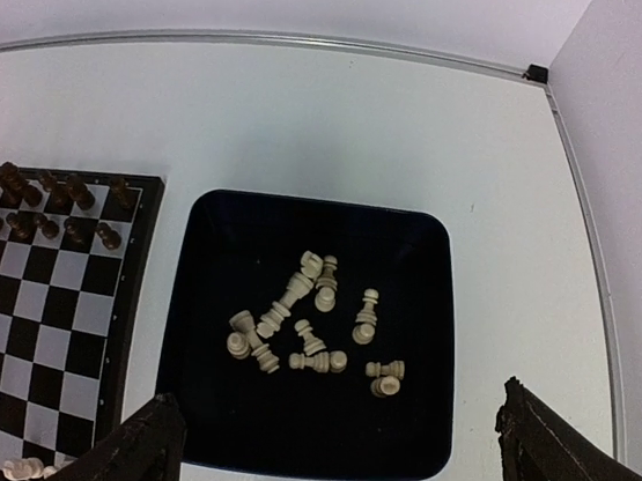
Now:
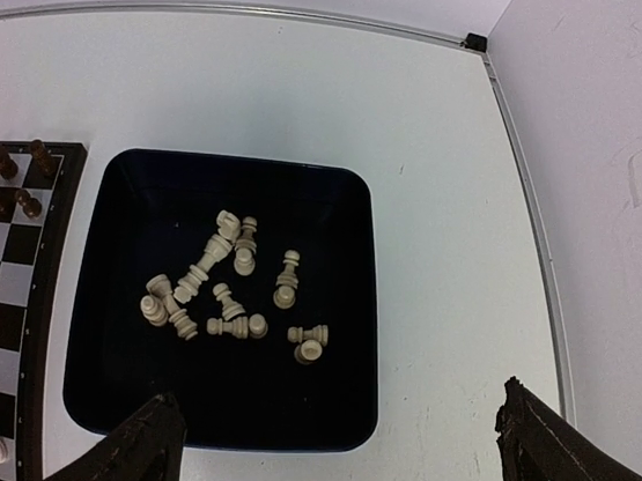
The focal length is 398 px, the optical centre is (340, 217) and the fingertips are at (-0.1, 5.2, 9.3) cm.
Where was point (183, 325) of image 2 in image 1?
[266, 359]
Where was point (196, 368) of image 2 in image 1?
[275, 399]
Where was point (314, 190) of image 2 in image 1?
[393, 232]
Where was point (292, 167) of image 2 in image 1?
[374, 210]
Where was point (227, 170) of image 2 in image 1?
[310, 211]
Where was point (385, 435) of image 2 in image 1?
[452, 464]
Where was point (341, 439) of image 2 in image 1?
[415, 470]
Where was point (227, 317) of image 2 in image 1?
[309, 352]
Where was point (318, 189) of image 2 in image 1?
[398, 231]
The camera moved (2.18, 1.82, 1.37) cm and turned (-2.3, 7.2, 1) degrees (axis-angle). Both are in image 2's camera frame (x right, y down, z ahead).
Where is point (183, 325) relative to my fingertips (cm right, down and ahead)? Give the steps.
Match in image 1: (266, 359)
Lens distortion: too large to triangulate
Depth by eye: about 24.5 cm
Right of the camera: about -10.5 cm
Down from the camera: about 7.2 cm
Offset = (right, down, depth) - fingertips = (-10.5, 7.2, 24.5) - (-0.1, 5.2, 9.3) = (-10.4, 2.0, 15.2) cm
Between the fingers? no
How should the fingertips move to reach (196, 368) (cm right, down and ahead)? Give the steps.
Match in image 1: (275, 399)
Lens distortion: too large to triangulate
Depth by eye: about 24.6 cm
Right of the camera: about -9.9 cm
Down from the camera: about 10.2 cm
Offset = (right, down, depth) - fingertips = (-9.9, 10.2, 24.6) - (-0.1, 5.2, 9.3) = (-9.8, 5.0, 15.3) cm
Between the fingers? no
